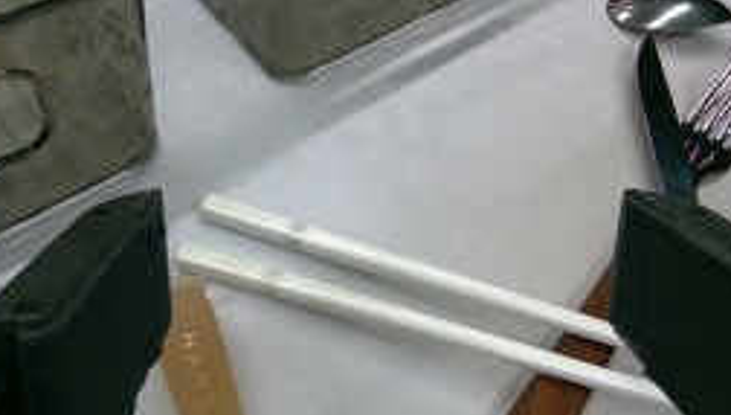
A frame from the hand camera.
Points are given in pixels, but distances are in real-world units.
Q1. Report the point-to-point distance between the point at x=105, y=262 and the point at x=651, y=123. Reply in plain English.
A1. About 228 mm apart.

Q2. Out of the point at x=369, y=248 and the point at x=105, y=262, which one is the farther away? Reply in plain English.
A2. The point at x=369, y=248.

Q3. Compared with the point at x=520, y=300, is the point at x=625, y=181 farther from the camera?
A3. Yes.

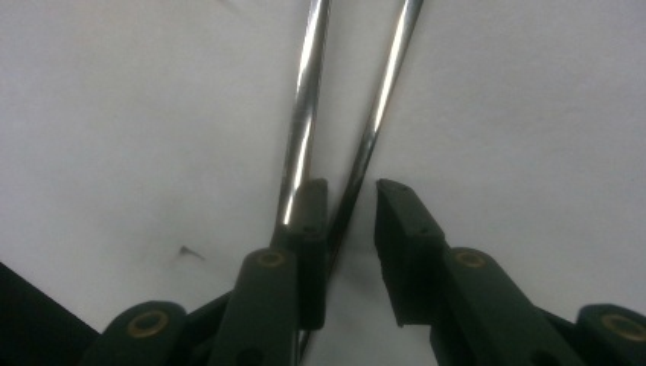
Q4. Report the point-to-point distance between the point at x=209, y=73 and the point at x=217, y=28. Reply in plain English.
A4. About 15 mm apart.

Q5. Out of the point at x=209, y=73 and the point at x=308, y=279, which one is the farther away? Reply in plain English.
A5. The point at x=209, y=73.

